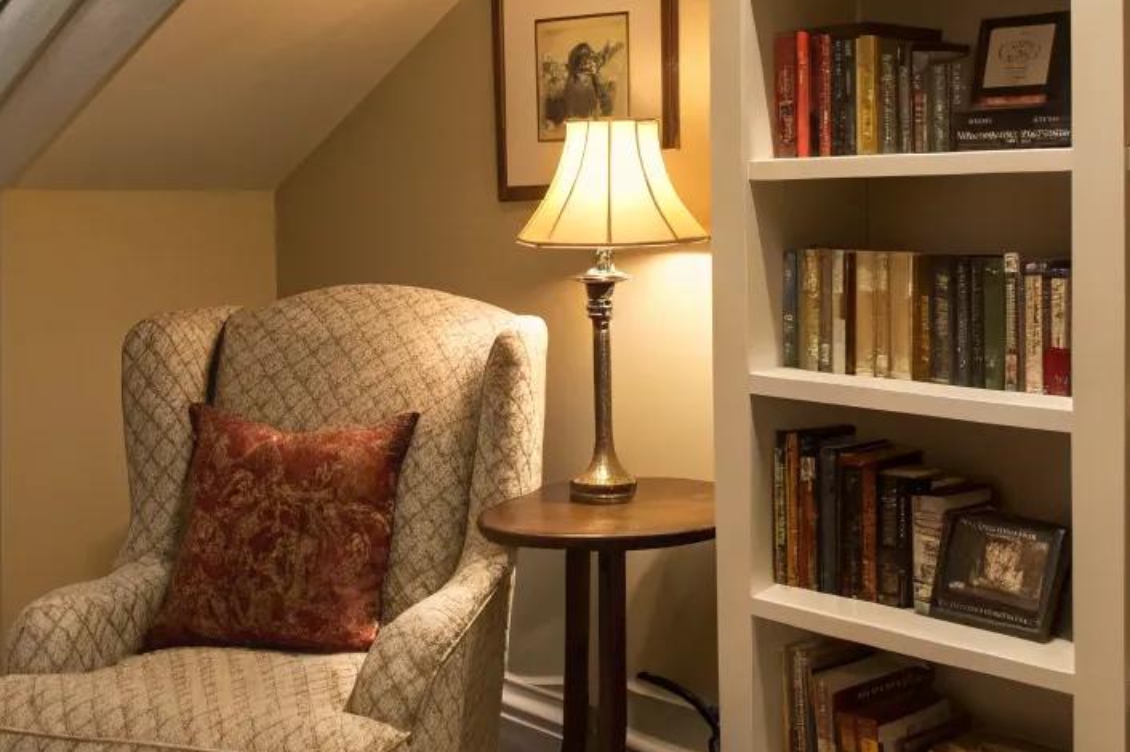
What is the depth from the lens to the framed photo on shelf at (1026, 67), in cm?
242.0
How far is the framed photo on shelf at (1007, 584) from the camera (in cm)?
244.1
